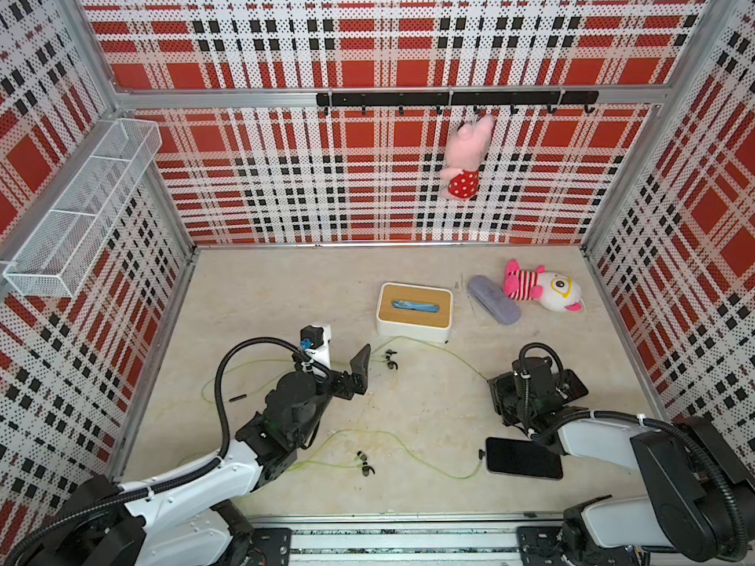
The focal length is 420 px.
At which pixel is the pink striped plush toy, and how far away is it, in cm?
(557, 292), 102.5 cm
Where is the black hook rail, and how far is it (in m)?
(550, 98), 0.895 m
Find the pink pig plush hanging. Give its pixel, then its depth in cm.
(465, 147), 93.3 cm
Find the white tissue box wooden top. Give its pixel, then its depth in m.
(404, 310), 1.063 m
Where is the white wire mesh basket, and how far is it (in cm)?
(50, 261), 69.4 cm
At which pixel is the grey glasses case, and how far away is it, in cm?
(488, 293), 108.6 cm
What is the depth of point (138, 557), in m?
0.428
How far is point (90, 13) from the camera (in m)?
0.799
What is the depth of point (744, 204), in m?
0.756
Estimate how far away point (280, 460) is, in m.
0.617
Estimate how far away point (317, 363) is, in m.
0.676
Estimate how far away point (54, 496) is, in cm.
75.3
